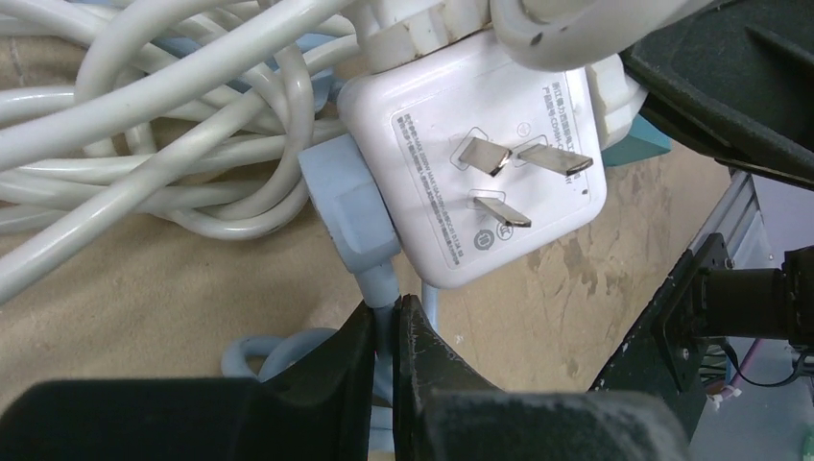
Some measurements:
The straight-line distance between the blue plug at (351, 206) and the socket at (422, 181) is 18mm.
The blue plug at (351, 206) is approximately 15mm in width.
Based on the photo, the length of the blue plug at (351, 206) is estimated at 48mm.
